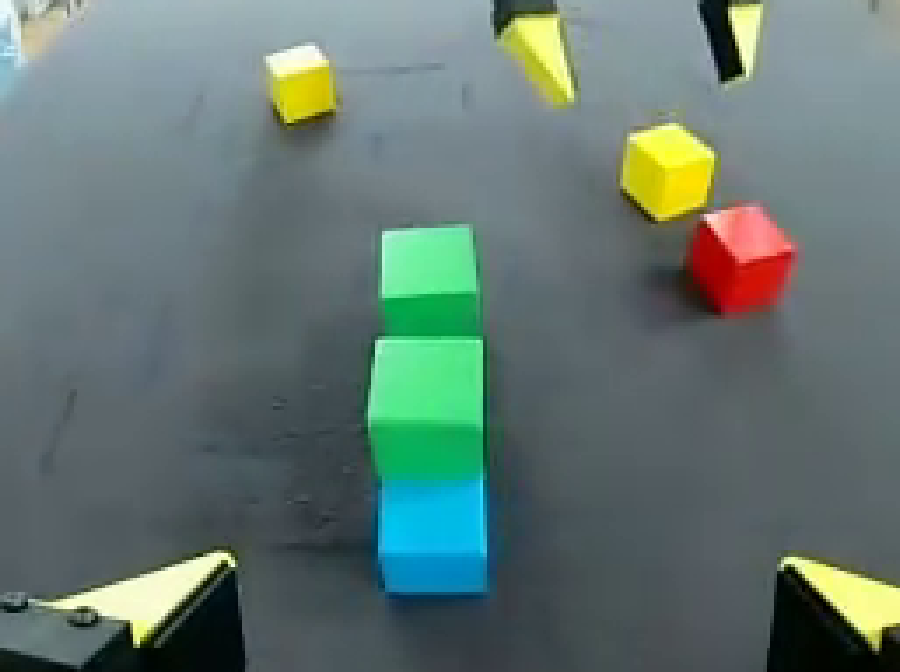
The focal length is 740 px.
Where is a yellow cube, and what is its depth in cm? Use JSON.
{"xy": [667, 176], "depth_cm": 32.0}
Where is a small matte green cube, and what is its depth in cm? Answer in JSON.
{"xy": [425, 267], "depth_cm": 23.0}
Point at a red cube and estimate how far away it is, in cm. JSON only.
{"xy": [737, 257], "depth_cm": 27.8}
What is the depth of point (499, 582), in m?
0.218
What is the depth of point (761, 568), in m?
0.220
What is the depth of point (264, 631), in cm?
20.3
